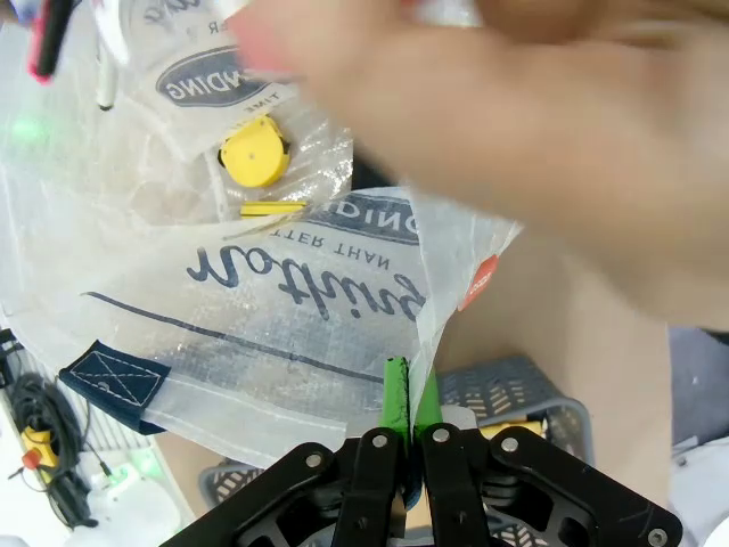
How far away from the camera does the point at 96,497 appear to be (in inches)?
22.66

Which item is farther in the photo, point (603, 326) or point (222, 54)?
point (603, 326)

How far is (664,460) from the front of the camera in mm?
357

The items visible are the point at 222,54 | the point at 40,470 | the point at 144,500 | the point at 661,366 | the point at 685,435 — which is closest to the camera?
the point at 222,54

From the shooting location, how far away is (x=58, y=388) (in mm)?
660

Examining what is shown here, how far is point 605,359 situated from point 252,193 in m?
0.374

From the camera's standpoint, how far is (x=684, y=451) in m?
1.168

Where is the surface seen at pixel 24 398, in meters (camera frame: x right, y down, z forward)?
(-0.728, 0.248, 0.641)

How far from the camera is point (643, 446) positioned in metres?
0.359

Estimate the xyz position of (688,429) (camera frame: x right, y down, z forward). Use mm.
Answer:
(1269, 576, 1191)

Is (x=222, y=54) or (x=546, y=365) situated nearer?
(x=222, y=54)

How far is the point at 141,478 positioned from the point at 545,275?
0.743 meters

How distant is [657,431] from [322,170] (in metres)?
0.447

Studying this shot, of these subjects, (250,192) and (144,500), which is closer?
(250,192)

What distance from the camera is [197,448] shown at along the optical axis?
44.4 cm

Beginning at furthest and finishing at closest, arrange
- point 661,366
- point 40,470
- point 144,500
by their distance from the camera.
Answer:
point 40,470
point 144,500
point 661,366

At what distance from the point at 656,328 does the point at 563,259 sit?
130 millimetres

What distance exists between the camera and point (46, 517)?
682 mm

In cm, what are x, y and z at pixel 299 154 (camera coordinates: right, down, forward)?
(-6.0, -11.6, 36.1)

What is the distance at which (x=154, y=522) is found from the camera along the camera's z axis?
589 millimetres

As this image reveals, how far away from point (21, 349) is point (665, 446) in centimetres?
112.9

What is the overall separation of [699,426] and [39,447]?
6.894 feet

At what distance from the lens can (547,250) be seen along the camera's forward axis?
0.350 m
